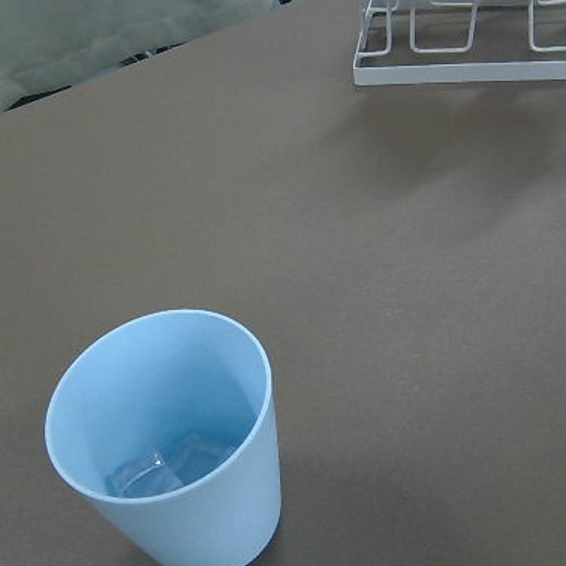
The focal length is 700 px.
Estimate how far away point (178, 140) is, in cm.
50.4
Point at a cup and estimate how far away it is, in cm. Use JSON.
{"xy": [160, 415], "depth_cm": 28.8}
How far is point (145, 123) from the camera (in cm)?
52.8
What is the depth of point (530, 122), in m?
0.459
